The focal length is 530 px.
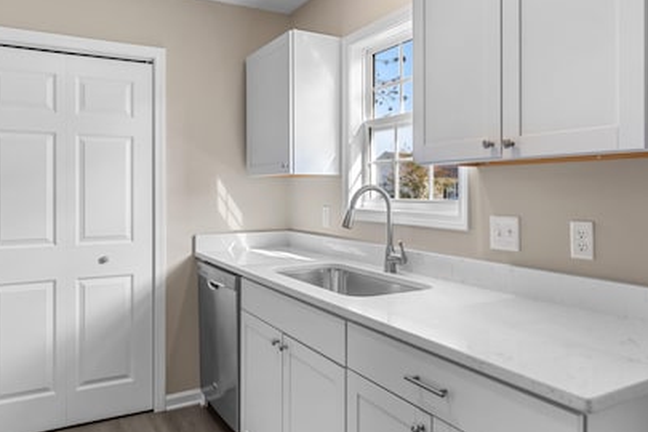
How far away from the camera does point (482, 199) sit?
2.05 meters

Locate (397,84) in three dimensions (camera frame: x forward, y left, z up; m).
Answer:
(2.55, -0.36, 0.65)

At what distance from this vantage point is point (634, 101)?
122 cm

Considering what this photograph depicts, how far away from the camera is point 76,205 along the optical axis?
281cm

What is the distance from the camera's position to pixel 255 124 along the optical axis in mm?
3115

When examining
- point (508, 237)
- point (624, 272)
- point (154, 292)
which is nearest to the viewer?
point (624, 272)

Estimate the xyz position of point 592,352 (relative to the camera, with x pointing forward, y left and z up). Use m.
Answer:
(1.25, -0.62, -0.31)

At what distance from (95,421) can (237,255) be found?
118cm

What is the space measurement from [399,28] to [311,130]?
0.69 metres

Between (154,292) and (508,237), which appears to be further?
(154,292)

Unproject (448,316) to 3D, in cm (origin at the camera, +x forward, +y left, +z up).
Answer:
(158, -37, -29)

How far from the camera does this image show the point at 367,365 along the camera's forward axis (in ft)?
5.24

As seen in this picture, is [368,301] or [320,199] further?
[320,199]

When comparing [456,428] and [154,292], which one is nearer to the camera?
[456,428]

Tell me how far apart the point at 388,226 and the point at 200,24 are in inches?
71.0

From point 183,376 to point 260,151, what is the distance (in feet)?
4.62

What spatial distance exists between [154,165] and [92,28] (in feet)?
2.72

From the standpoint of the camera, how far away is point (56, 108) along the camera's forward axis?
2.72m

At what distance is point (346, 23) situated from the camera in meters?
2.80

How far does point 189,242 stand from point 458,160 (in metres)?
1.92

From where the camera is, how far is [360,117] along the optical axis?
9.12ft

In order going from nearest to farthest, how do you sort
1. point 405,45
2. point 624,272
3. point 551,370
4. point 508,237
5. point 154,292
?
point 551,370 → point 624,272 → point 508,237 → point 405,45 → point 154,292

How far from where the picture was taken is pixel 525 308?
169 centimetres
